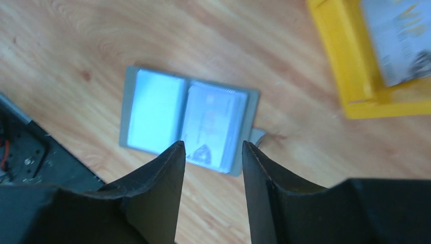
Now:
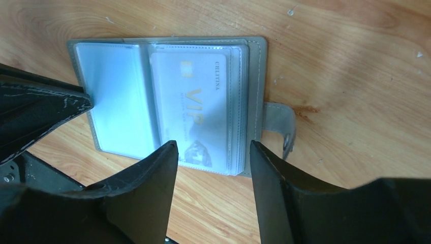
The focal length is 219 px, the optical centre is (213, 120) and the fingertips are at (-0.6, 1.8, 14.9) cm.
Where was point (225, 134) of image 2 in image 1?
[225, 143]
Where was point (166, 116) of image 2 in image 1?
[188, 126]
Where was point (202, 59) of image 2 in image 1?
[221, 96]
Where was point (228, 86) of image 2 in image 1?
[233, 114]
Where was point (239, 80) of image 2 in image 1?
[240, 112]
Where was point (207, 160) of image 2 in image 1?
[208, 159]
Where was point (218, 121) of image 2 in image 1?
[222, 134]
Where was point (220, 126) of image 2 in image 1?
[222, 137]
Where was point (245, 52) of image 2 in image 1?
[247, 97]
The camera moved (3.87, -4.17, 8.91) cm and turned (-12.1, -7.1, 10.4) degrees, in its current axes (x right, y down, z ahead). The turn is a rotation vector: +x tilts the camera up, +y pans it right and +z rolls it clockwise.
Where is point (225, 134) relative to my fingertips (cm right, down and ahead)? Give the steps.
Match in image 1: (225, 143)
Lens distortion: small
Corrected for the turn = (225, 143) rotated by (12.1, 7.1, -10.4) degrees = (252, 92)
Shift in y = 92 - 134 = -42 px
Pixels from centre = 92 - 120 = -28 px
Depth = (focal length * move down - pixels from centre * move ahead) / shift = (219 * (-4.17) - (-28) * 8.91) / (-42) = (-913.23 - (-249.48)) / (-42) = -663.75 / (-42) = 15.8 cm
Right of the camera = (x - centre x) * depth / focal length = (225 - 213) * 15.8 / 219 = 0.9 cm
Down from the camera = (y - centre y) * depth / focal length = (134 - 120) * 15.8 / 219 = 1.0 cm
Offset = (right, down, depth) - fingertips = (0.9, 1.0, 15.8) - (-0.6, 1.8, 14.9) = (1.5, -0.8, 0.9) cm
Would the fingertips close on that exact spot? maybe
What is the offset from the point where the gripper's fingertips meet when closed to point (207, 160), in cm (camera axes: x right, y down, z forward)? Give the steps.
Match in image 1: (208, 159)
Lens distortion: small
Corrected for the turn = (208, 159) rotated by (12.1, 7.1, -10.4) degrees = (238, 110)
Shift in y = 110 - 160 = -50 px
Pixels from centre = 110 - 120 = -10 px
Depth = (focal length * move down - pixels from centre * move ahead) / shift = (219 * (-4.17) - (-10) * 8.91) / (-50) = (-913.23 - (-89.1)) / (-50) = -824.13 / (-50) = 16.5 cm
Right of the camera = (x - centre x) * depth / focal length = (207 - 213) * 16.5 / 219 = -0.5 cm
Down from the camera = (y - centre y) * depth / focal length = (160 - 120) * 16.5 / 219 = 3.0 cm
Offset = (right, down, depth) - fingertips = (-0.5, 3.0, 16.5) - (-0.6, 1.8, 14.9) = (0.1, 1.2, 1.6) cm
Would the fingertips close on that exact spot? no
